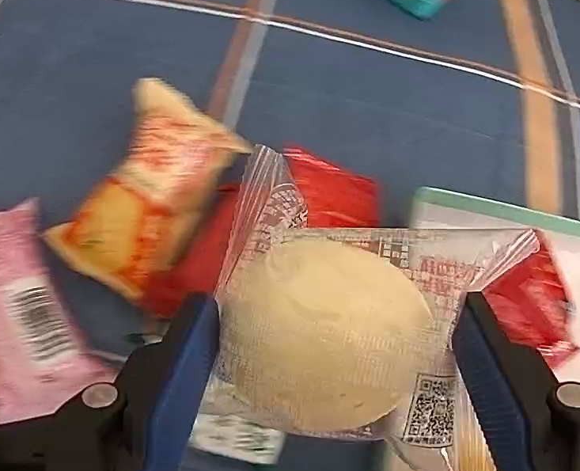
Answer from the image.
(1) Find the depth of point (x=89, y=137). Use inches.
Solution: 10.1 inches
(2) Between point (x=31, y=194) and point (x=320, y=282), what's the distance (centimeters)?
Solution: 19.9 centimeters
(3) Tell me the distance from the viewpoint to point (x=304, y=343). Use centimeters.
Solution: 10.6 centimeters
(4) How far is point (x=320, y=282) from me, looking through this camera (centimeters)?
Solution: 11.3 centimeters
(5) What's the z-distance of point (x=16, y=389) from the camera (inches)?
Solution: 7.0 inches
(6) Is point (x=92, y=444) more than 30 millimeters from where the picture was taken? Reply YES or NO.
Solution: YES
